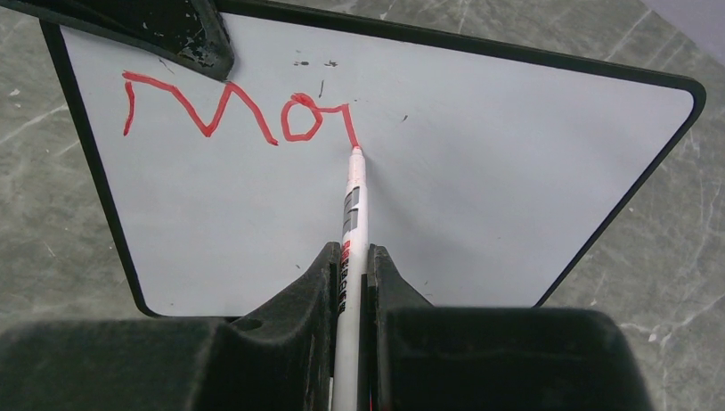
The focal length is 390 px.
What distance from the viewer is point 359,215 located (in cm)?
15.2

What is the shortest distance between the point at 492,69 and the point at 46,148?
31.4 centimetres

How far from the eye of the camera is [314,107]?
0.569 ft

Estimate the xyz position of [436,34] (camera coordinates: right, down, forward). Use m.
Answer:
(0.031, -0.070, 0.157)

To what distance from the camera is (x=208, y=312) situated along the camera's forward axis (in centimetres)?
26.6

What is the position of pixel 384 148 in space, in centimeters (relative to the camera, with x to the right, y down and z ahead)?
(1.1, -2.8, 19.2)

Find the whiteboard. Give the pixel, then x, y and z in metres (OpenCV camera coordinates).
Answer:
[506,173], at (0.079, -0.018, 0.210)

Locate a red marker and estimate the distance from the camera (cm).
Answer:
(353,204), 15.5 cm

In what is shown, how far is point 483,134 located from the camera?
0.192 m

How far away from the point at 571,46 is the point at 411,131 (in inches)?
14.14

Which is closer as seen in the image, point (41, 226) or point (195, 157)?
point (195, 157)

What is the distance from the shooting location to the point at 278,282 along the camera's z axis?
0.256 metres

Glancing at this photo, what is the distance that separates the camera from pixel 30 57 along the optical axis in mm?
298

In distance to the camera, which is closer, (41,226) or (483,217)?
(483,217)

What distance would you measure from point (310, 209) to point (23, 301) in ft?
0.711

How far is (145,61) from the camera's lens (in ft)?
0.502

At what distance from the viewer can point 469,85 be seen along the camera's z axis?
173 mm

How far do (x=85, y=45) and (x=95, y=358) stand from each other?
15.7 centimetres
